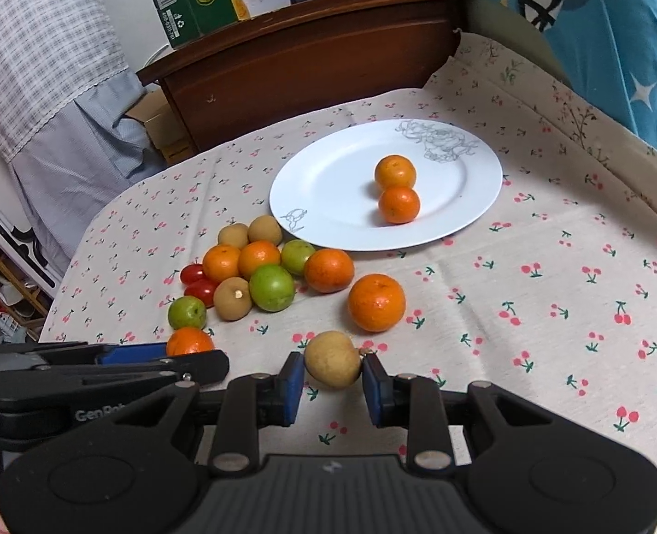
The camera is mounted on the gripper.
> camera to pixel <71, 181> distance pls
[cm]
about 56.0cm
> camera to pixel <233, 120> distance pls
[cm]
about 48.8cm
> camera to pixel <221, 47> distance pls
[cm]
about 38.8cm
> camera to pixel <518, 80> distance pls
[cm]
about 27.2cm
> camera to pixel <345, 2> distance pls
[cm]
about 34.5cm
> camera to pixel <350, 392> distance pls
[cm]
about 17.4cm
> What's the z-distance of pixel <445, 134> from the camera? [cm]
about 31.4cm
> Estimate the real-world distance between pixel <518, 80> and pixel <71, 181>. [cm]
about 78.9cm
